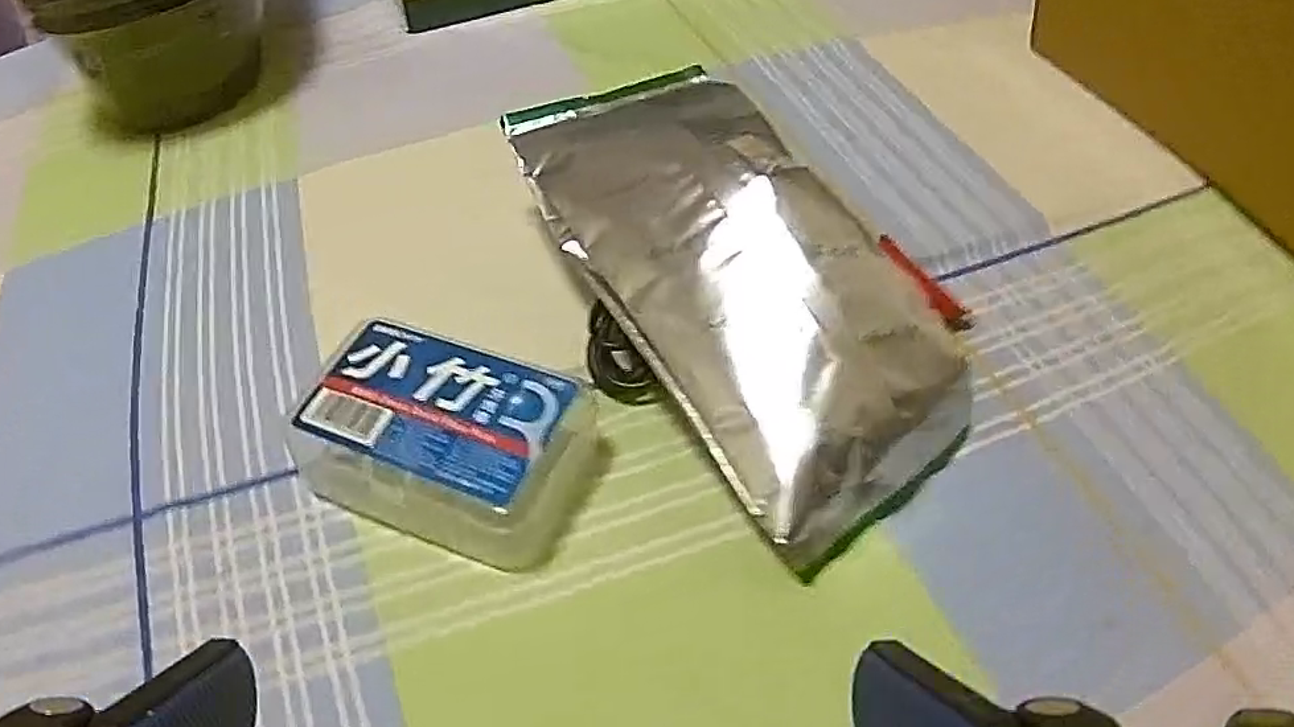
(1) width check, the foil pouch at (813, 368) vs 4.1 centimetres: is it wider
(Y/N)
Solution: Y.
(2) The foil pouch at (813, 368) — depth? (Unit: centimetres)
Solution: 27.4 centimetres.
